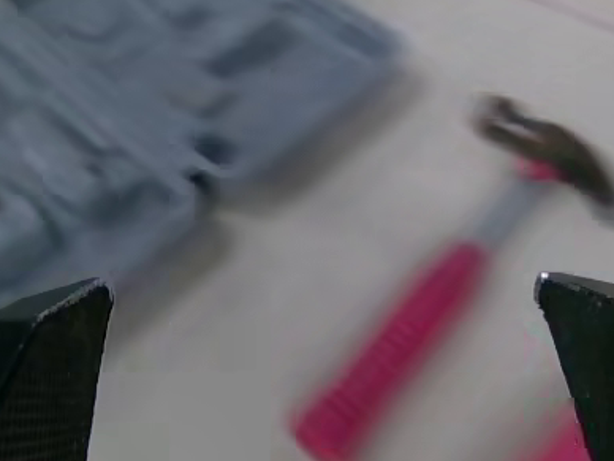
Let me check the distance from the point at [185, 170] to the point at [420, 102]. Answer in cm. Tell me briefly.
I'd say 11.9cm.
Estimate the camera's range to the point at [133, 182]. Answer in cm. Tell me briefly.
Approximately 26.1cm.
How far off is the point at [34, 227] from the point at [102, 327] (cm)? Tell me briefly.
My estimate is 17.3cm.
